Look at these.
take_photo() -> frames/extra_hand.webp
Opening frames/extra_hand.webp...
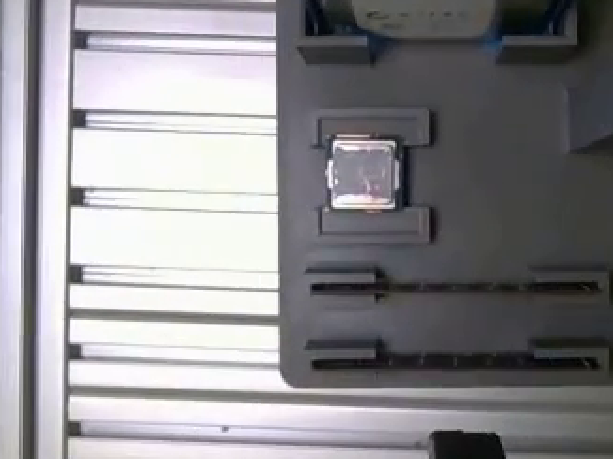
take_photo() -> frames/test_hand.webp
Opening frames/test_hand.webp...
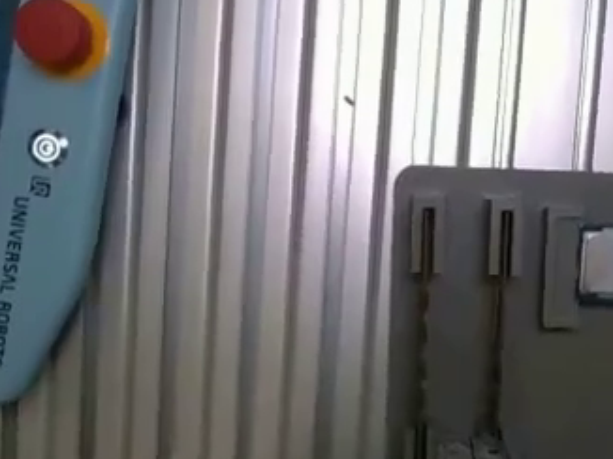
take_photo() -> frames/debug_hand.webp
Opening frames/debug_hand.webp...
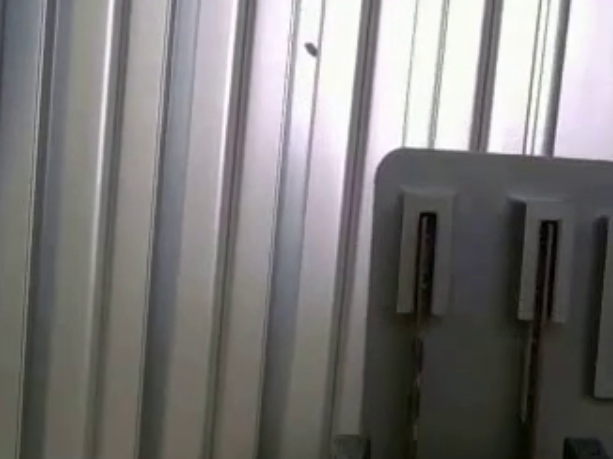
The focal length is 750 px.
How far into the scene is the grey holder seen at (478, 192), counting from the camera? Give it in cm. 23.2
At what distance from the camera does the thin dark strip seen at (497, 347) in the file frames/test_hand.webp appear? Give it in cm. 35.0
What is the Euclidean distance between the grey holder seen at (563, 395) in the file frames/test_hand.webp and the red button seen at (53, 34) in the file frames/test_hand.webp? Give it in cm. 28.3
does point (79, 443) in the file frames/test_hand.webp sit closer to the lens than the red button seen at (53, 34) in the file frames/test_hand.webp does no
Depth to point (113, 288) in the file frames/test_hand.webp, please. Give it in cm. 38.6
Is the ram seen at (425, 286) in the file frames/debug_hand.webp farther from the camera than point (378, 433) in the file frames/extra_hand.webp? no
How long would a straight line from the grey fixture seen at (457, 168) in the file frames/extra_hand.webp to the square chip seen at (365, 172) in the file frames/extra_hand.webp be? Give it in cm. 4.6
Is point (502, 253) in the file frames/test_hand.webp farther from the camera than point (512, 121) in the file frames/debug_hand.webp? yes
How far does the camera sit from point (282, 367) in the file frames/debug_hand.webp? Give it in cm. 25.2
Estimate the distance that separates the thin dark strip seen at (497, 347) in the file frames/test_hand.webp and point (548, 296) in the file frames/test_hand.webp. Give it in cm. 3.5
